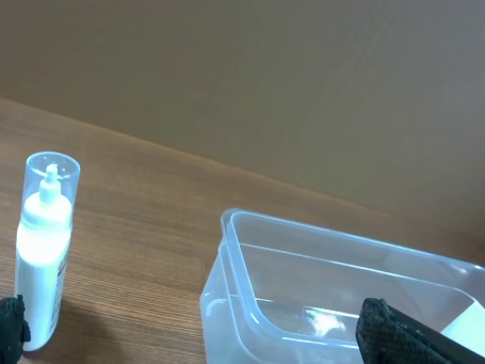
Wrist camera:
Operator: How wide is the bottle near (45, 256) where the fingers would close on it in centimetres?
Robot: 2.9
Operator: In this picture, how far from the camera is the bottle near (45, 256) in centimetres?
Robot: 19.8
